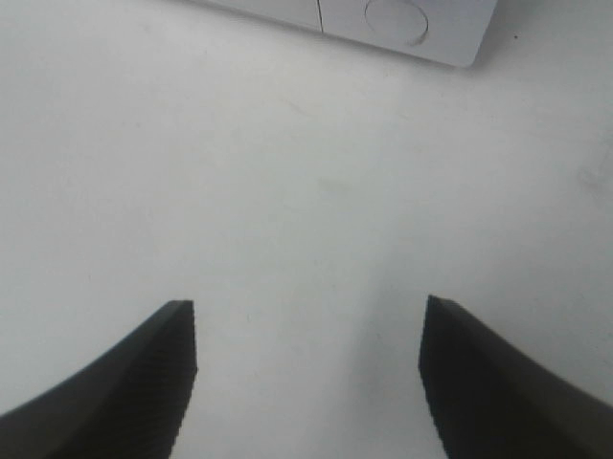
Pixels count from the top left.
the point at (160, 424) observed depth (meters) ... 0.10
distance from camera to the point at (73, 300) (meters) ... 0.29
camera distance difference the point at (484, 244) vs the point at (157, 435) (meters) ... 0.18
